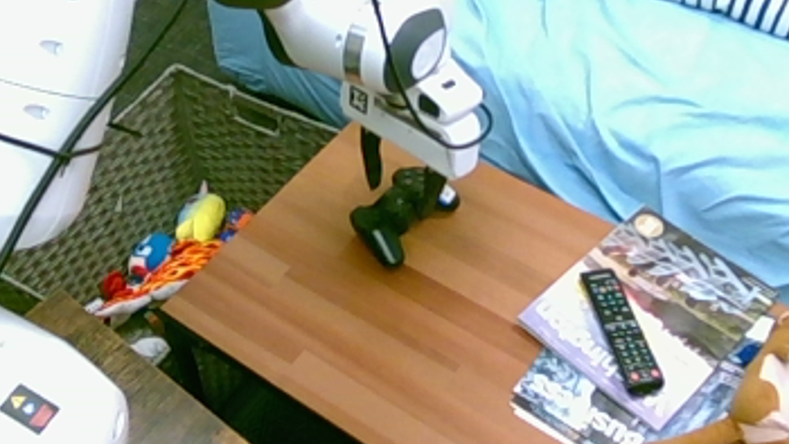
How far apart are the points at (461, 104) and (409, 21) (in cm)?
14.2
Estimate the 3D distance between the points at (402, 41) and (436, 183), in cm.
24.9
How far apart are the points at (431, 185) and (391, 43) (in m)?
0.252
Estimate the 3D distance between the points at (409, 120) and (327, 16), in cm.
20.0
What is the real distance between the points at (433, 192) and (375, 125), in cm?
11.0
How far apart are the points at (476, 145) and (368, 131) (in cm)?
16.3
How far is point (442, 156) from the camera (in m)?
1.016
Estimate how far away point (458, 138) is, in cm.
98.4
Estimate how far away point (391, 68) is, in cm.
87.2
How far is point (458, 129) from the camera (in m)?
0.983
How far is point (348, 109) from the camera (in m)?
1.117
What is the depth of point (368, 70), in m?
0.884
